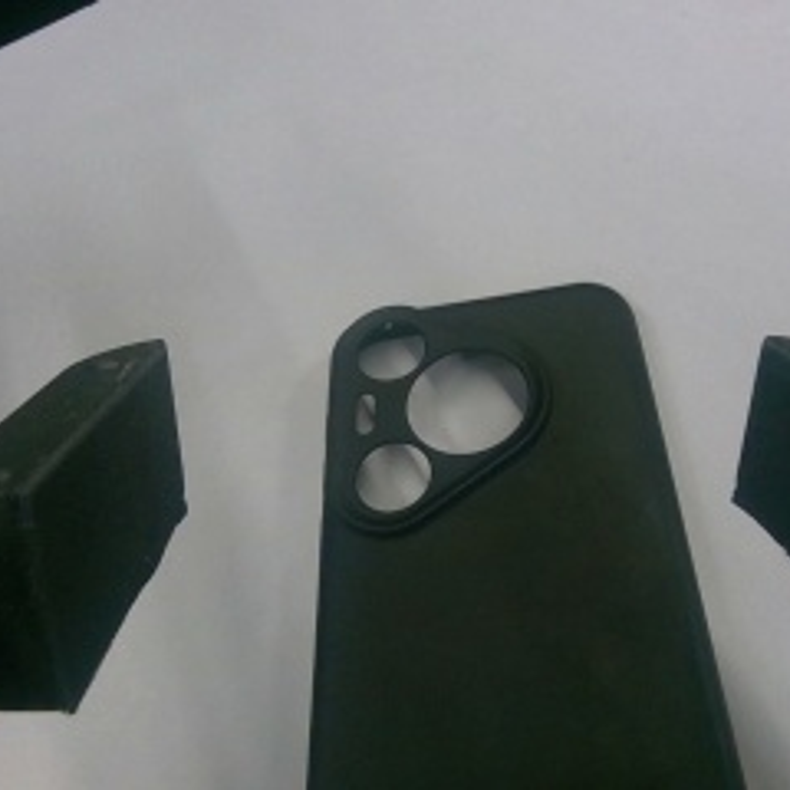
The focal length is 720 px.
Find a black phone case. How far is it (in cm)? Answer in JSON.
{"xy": [515, 666], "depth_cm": 13.6}
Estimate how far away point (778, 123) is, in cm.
21.2
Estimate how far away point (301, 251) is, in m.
0.23
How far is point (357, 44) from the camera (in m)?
0.29
